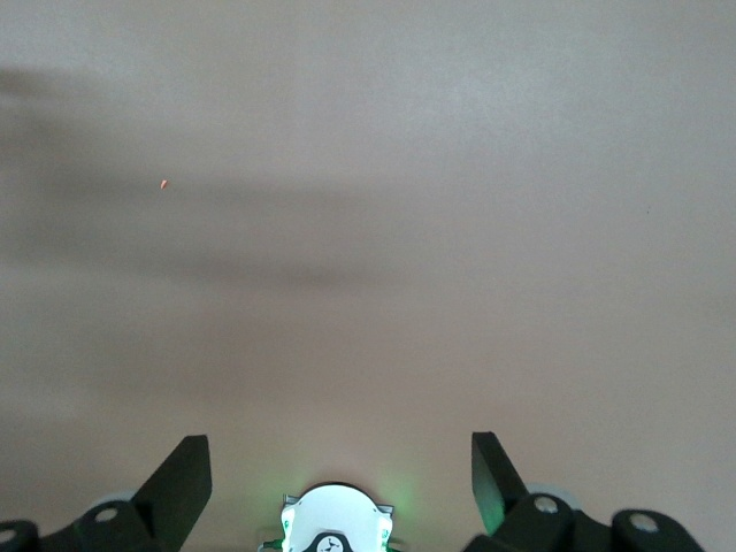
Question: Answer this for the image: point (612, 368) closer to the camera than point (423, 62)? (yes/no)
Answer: No.

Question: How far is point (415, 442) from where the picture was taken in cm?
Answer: 71.1

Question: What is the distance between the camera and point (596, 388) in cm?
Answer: 66.4

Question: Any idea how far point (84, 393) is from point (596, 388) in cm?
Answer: 80.5

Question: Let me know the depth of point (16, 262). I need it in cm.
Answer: 64.9

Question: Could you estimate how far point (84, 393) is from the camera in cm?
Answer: 71.5

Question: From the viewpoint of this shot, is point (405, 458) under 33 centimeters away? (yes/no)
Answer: No.

